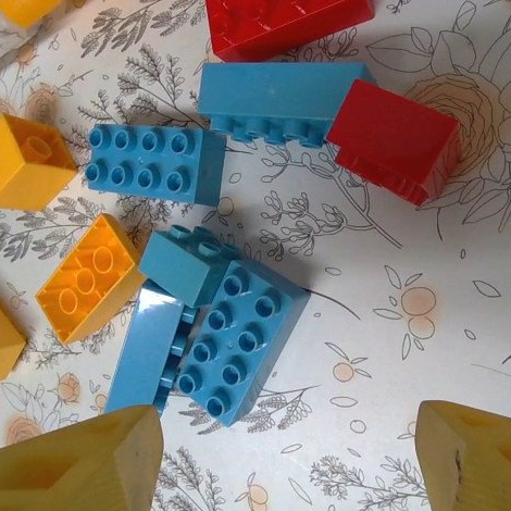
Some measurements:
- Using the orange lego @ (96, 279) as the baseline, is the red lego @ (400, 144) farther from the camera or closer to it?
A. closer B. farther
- A
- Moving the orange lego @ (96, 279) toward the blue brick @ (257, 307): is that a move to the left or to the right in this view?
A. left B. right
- B
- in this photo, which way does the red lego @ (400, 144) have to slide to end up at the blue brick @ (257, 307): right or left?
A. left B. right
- A
